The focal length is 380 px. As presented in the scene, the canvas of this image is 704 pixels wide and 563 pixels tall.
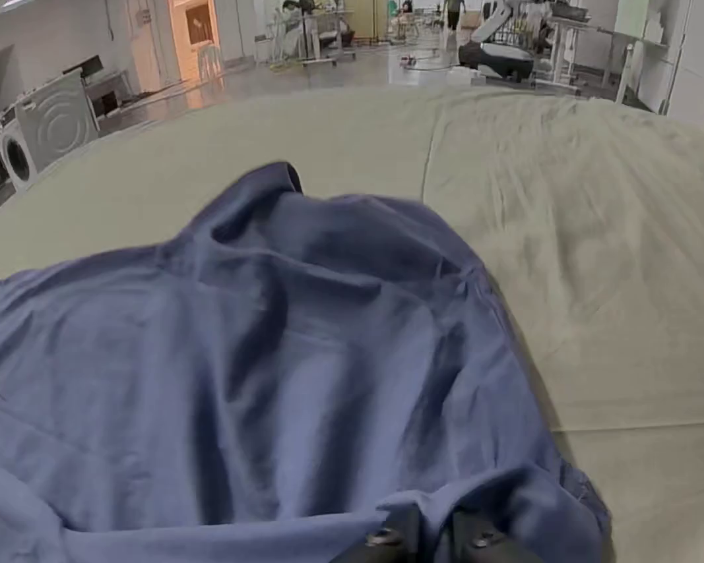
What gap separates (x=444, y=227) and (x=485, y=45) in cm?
370.3

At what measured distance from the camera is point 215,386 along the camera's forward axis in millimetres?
173

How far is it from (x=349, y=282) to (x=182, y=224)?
0.221 meters

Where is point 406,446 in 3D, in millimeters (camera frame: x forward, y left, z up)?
(136, -20, -65)

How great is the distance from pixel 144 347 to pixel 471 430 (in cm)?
18.8

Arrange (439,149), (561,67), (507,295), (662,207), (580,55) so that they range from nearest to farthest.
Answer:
1. (507,295)
2. (662,207)
3. (439,149)
4. (561,67)
5. (580,55)

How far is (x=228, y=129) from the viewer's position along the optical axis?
600 millimetres

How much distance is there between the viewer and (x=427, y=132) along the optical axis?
452mm

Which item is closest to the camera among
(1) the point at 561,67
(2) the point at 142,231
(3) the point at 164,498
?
(3) the point at 164,498

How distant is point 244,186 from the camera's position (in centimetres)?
25.0

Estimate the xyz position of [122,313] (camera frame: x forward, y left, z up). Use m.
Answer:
(0.235, 0.161, -0.014)

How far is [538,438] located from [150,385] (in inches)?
7.63

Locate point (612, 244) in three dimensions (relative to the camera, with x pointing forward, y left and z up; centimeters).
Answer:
(23.6, -19.3, 3.6)

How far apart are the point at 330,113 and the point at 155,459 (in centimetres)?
55.3

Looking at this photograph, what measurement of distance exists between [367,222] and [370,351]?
78 mm

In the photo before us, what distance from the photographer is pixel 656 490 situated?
103mm

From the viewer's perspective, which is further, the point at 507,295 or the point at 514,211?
the point at 514,211

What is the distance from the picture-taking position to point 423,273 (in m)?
0.206

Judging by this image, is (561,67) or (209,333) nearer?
(209,333)

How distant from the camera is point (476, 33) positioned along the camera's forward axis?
302.0 cm

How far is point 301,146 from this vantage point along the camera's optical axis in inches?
17.89

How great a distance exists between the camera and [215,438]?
0.515 feet

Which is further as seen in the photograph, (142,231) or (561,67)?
(561,67)
